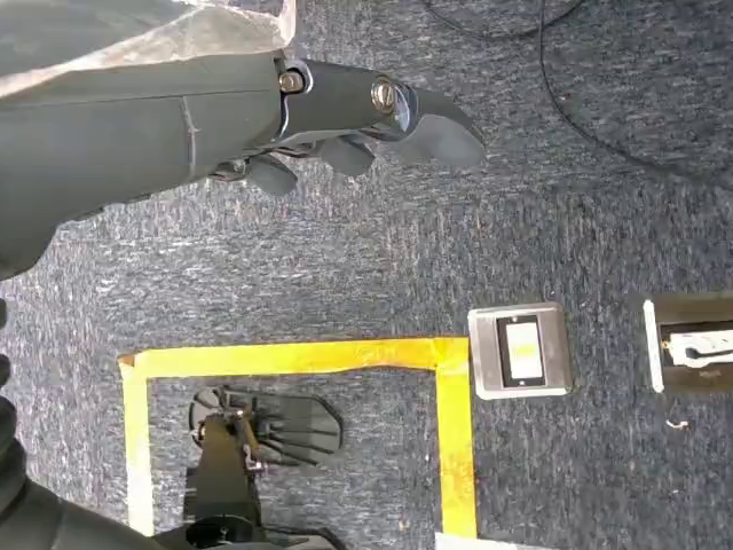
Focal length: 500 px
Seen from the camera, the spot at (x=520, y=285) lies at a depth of 65.4 cm.
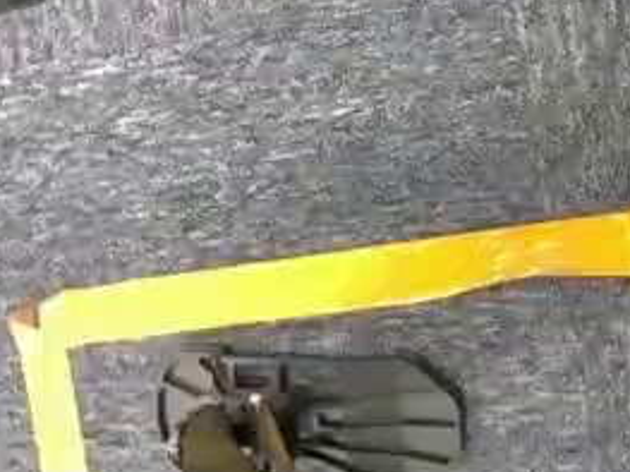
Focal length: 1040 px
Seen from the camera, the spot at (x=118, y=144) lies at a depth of 81.1 cm.
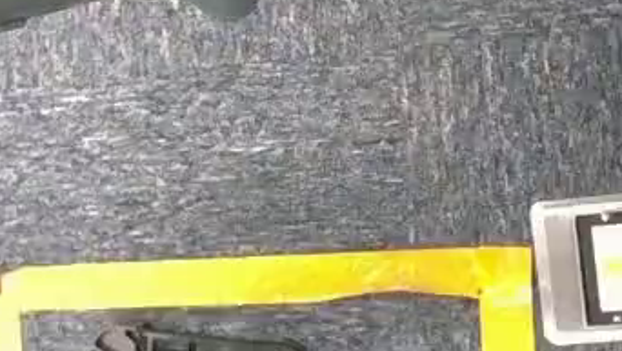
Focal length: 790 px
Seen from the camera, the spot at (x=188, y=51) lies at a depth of 74.0 cm.
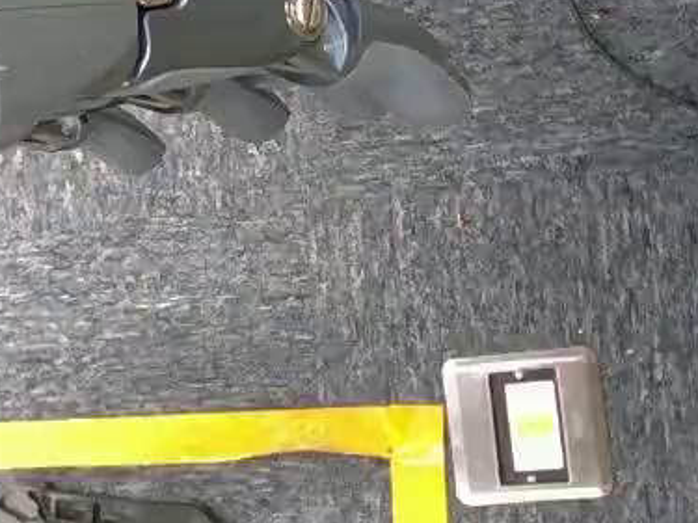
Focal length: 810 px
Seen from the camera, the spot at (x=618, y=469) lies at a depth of 65.2 cm.
